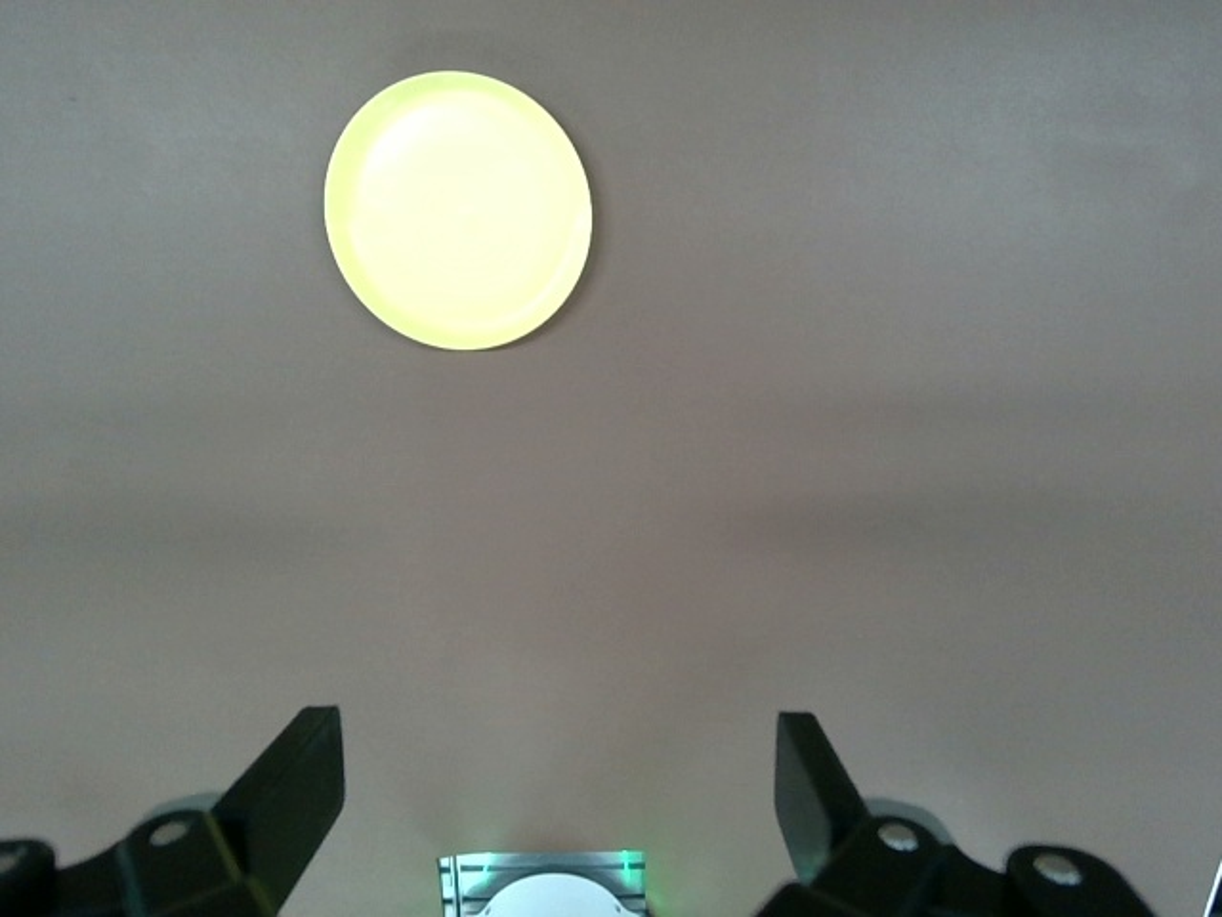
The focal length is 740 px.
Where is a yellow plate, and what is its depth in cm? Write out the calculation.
Location: (455, 199)
Opposite edges: (458, 73), (458, 348)
Size in pixels = 348 - 73 = 275 px
Actual size: about 18.5 cm
Distance from the camera = focal length * actual size / size in pixels = 740 * 18.5 / 275 = 49.8 cm
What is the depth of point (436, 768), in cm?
66.1
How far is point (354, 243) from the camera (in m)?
0.52
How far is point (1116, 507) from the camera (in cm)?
60.9
